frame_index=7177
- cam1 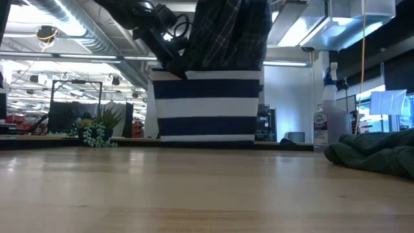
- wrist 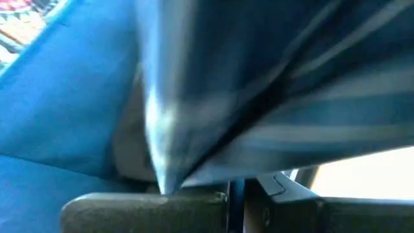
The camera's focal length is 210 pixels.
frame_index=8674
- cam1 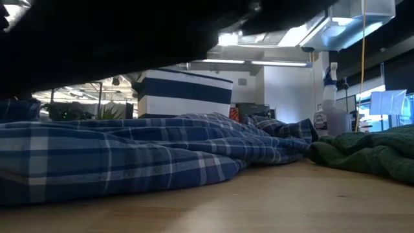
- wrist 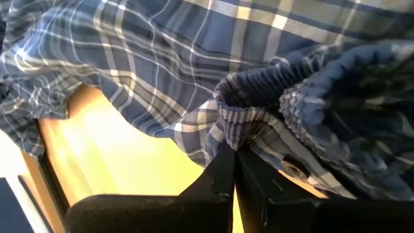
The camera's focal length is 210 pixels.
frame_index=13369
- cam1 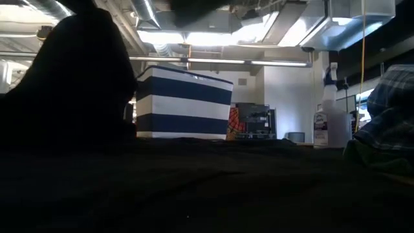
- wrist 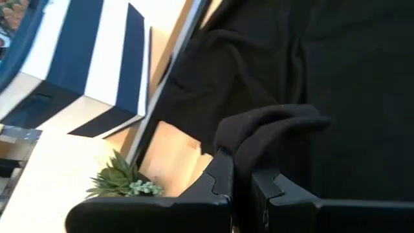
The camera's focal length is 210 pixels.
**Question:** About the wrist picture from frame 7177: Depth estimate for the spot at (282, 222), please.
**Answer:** 0.050 metres

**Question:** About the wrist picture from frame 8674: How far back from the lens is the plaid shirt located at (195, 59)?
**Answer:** 0.142 metres

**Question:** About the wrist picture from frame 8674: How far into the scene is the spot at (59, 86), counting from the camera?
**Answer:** 0.287 metres

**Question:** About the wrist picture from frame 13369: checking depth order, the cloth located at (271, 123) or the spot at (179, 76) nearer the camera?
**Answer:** The cloth located at (271, 123)

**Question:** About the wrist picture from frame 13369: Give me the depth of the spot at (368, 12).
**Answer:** 0.296 metres

